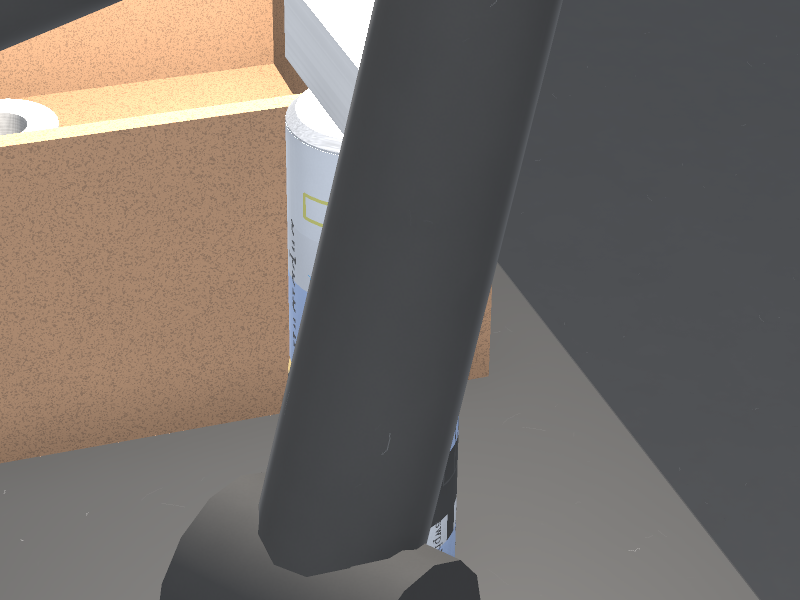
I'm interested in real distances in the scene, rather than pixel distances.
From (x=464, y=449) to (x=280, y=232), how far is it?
140mm

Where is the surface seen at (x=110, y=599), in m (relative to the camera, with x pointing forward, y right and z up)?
(1.017, -0.128, -0.133)

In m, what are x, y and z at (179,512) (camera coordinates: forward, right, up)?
(1.071, -0.103, -0.099)

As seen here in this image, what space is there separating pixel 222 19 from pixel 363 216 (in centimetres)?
74.6

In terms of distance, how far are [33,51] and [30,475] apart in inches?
15.44

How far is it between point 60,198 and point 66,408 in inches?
4.52

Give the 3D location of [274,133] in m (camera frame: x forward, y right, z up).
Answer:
(1.055, -0.058, 0.077)

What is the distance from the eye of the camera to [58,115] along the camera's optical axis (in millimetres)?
1398

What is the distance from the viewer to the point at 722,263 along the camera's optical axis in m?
3.08

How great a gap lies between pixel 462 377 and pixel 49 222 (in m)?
0.36

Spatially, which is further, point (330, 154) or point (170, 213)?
point (170, 213)

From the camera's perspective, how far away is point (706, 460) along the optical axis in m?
2.70

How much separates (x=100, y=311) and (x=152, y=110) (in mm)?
351

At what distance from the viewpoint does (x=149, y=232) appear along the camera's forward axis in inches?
41.80

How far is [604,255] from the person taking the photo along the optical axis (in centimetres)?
309.2

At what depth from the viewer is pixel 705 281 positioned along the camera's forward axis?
303.8 centimetres

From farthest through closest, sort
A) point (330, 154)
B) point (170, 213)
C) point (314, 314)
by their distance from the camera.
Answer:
point (170, 213) → point (330, 154) → point (314, 314)

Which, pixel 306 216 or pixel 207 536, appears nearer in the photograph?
pixel 207 536

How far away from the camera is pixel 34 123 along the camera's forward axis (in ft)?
4.42

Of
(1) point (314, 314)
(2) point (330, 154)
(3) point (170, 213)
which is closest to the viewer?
(1) point (314, 314)

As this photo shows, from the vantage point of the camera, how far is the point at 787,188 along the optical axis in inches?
128.05

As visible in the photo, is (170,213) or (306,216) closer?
(306,216)

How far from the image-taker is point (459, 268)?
711 mm
